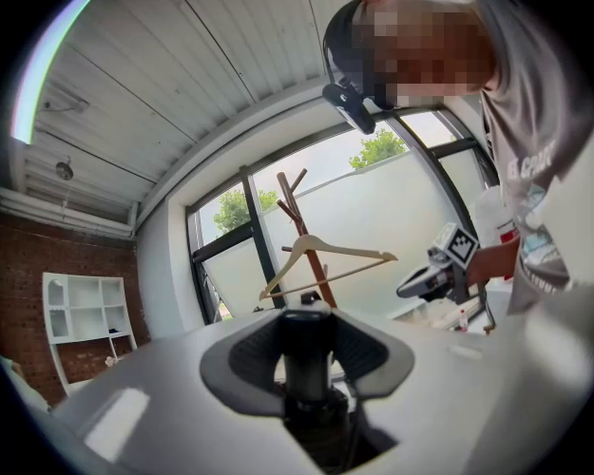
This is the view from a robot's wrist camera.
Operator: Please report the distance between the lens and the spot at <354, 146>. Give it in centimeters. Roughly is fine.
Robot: 124 cm
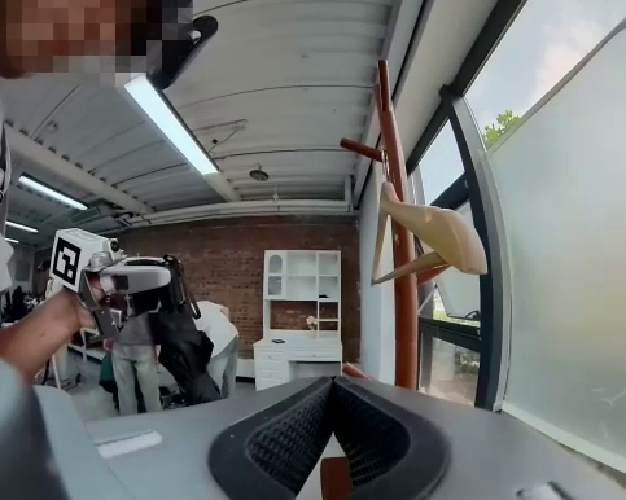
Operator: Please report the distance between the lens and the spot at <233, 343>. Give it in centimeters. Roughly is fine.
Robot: 166 cm
